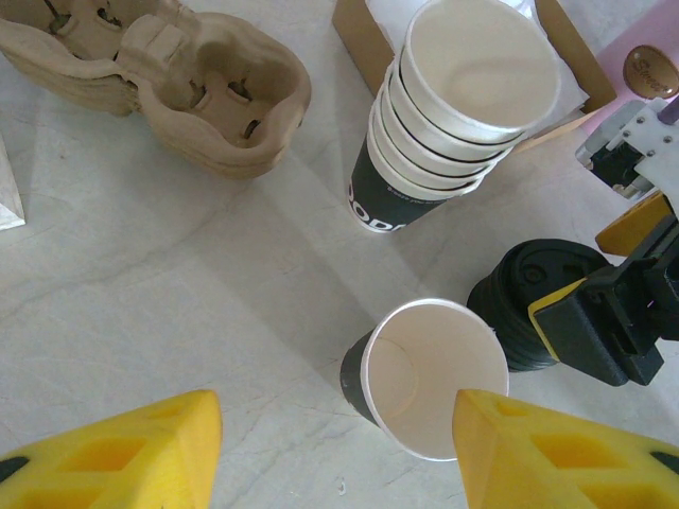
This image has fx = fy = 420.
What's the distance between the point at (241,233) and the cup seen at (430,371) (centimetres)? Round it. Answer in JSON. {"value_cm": 19}
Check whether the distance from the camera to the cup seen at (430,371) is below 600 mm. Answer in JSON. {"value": true}
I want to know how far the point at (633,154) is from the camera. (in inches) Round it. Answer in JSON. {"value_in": 8}
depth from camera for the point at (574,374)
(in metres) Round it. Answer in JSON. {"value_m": 0.38}
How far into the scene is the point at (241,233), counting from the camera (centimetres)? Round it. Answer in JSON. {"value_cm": 34}
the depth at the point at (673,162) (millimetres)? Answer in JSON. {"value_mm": 195}
